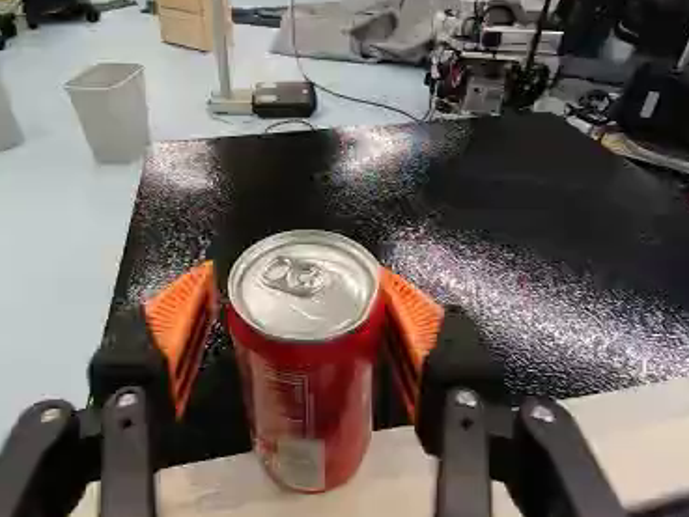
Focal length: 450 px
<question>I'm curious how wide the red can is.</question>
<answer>4.8 cm.</answer>
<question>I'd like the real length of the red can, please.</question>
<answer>10.9 cm.</answer>
